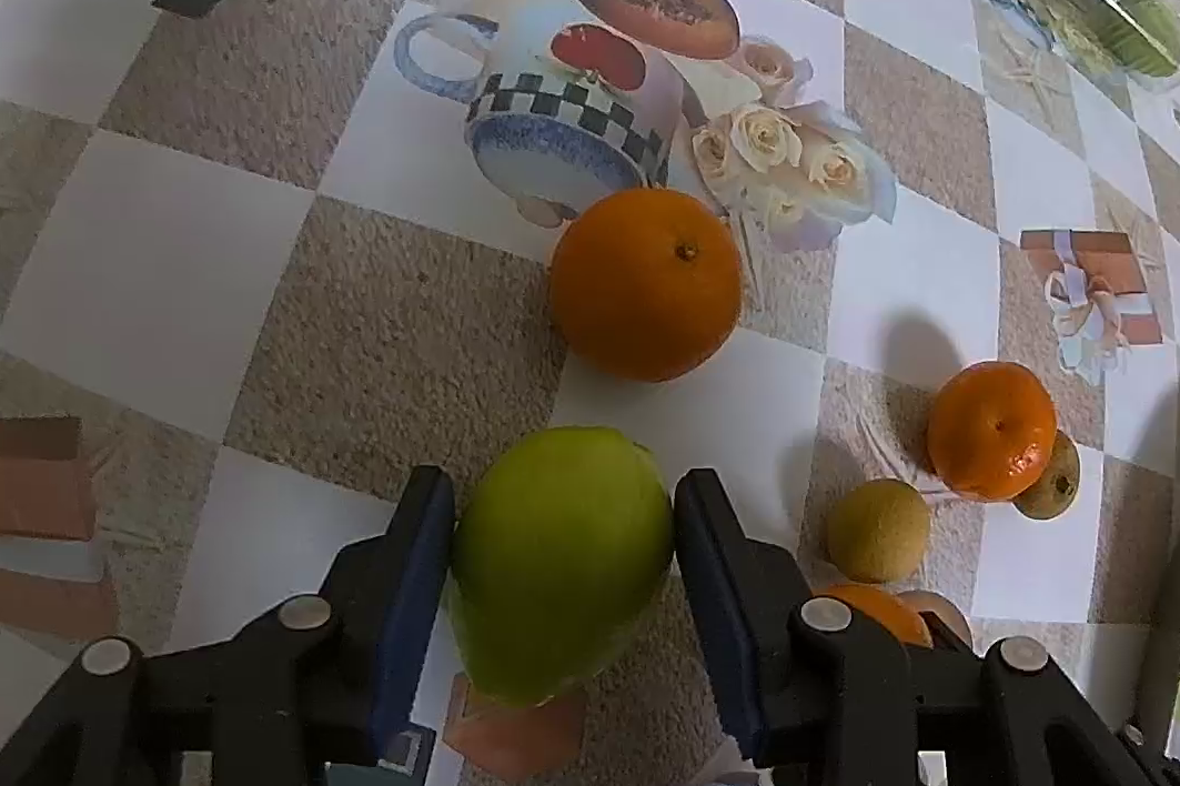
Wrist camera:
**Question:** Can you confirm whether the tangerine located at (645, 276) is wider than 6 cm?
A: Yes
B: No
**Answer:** B

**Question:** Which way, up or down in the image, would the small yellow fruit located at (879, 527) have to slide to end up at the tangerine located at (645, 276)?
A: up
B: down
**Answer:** A

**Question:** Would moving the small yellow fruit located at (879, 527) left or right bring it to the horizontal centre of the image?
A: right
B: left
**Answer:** B

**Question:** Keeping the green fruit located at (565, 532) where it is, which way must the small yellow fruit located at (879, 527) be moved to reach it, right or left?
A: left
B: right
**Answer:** A

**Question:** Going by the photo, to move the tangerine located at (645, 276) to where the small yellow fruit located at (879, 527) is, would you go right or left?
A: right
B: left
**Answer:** A

